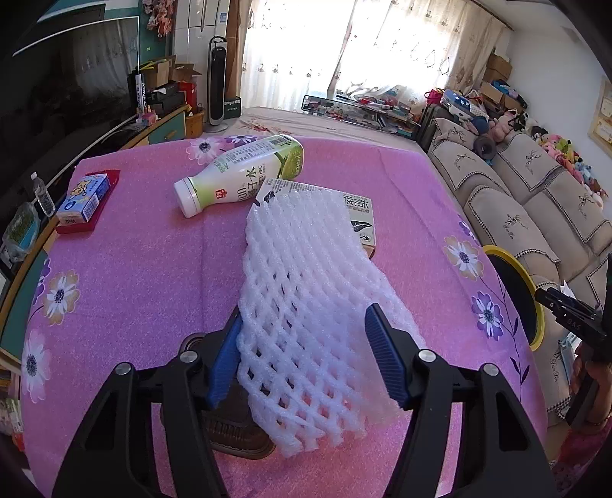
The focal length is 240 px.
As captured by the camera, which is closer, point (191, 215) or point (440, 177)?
point (191, 215)

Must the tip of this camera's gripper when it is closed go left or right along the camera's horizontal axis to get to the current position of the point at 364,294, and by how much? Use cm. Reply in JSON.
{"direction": "right", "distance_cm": 3.2}

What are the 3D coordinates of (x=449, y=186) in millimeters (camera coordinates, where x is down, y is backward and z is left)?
(-512, -1531, -1131)

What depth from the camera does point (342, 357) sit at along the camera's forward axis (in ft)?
0.331

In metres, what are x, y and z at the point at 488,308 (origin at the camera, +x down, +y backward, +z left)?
(0.068, -0.216, -0.225)

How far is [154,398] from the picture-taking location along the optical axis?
0.058 meters

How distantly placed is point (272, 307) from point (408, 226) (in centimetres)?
22.9

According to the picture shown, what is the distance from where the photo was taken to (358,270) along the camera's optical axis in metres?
0.127

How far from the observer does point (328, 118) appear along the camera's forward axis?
204.2 cm

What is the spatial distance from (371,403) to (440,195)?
35.9 cm

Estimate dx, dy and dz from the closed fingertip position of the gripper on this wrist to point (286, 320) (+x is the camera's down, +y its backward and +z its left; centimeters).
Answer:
(-0.2, 2.2, 0.8)

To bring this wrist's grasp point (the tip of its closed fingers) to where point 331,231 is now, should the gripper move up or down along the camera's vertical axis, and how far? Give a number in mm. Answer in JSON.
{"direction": "up", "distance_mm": 47}

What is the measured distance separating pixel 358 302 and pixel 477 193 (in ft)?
5.237

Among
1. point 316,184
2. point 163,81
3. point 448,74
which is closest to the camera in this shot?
point 316,184

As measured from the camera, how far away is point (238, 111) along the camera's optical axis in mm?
2054

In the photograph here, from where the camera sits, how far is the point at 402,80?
1.966 m

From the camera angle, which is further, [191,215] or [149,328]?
[191,215]

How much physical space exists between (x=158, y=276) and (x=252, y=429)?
0.147m

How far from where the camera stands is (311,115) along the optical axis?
6.619 feet

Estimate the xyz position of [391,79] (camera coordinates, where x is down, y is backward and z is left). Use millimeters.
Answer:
(-1946, -1995, -994)

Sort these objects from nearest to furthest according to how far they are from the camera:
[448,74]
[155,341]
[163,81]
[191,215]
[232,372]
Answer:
1. [232,372]
2. [155,341]
3. [191,215]
4. [163,81]
5. [448,74]

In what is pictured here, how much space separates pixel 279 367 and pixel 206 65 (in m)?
2.384

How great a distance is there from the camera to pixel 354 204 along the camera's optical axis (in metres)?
0.233

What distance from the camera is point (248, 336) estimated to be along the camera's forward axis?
0.326 ft

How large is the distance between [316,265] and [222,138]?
0.274 meters

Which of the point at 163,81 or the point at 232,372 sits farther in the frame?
the point at 163,81

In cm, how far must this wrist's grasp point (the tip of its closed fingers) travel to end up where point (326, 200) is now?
7.2
